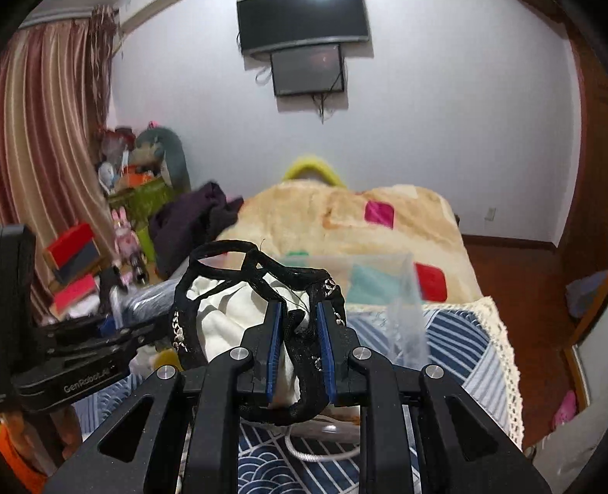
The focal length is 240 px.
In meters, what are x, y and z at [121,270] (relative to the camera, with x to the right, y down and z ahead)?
(-0.821, 0.104, 0.842)

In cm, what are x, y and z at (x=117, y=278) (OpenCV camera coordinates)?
(-63.6, 10.5, 62.4)

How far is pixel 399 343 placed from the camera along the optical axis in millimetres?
206

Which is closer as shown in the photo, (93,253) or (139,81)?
(93,253)

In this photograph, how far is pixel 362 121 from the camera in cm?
119.9

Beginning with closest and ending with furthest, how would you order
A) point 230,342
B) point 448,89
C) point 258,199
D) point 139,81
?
1. point 230,342
2. point 258,199
3. point 448,89
4. point 139,81

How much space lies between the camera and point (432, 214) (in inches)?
24.40

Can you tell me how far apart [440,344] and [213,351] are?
20.0cm

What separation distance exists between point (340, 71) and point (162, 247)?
1181mm

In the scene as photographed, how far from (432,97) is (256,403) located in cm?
151.3

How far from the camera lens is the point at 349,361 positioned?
7.1 cm

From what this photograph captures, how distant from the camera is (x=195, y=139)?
1424 mm

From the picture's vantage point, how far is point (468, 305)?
0.753 feet

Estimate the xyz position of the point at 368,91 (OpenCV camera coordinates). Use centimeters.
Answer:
(36.4, -86.8, 109.4)

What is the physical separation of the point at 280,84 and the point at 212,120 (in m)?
0.533

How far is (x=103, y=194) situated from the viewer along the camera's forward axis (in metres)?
1.233

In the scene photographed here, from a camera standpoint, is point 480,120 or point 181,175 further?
point 181,175

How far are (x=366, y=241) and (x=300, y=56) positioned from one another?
112.0 centimetres

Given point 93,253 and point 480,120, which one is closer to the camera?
point 93,253

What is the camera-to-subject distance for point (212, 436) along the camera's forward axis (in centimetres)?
4.1

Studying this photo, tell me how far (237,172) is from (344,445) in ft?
5.259

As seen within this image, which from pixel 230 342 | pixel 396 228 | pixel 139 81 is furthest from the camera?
pixel 139 81

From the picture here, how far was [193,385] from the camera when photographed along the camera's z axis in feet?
0.201
